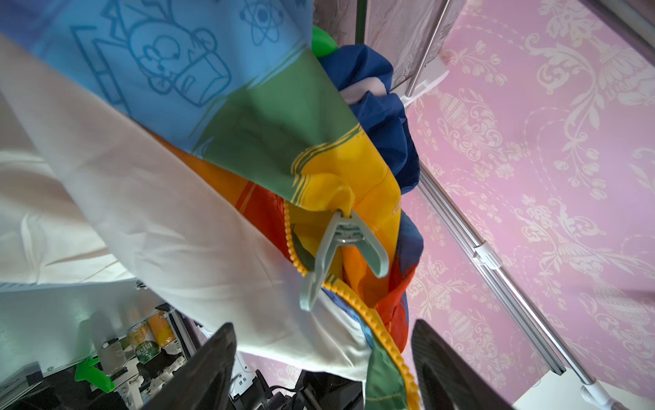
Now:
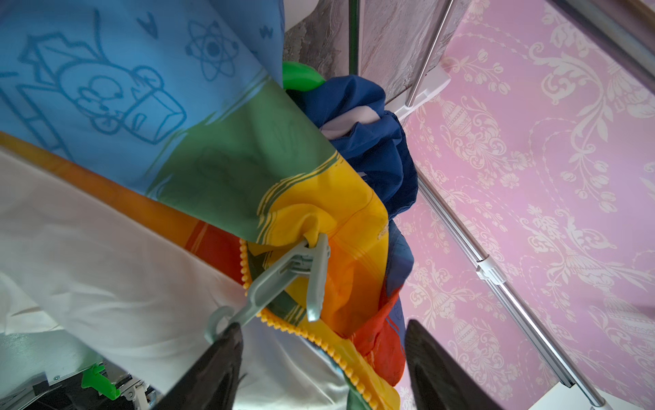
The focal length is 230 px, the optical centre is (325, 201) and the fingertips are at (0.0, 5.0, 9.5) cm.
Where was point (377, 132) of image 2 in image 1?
[385, 104]
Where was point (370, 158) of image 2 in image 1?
[378, 134]
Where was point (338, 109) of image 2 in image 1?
[351, 77]
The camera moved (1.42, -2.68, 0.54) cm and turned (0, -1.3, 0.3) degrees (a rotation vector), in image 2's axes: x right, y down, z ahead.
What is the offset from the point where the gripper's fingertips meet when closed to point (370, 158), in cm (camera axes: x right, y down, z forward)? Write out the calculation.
In image 1: (378, 134)
Lens distortion: small, but non-square pixels can throw off triangulation
Estimated depth ≈ 25.3 cm
Right of the camera ≈ 5.0 cm
Down from the camera ≈ -4.4 cm
Offset = (right, down, depth) - fingertips = (5.0, -4.4, 25.3) - (0.0, 5.0, 9.5) = (5.0, -9.4, 15.8) cm
Between the fingers? no
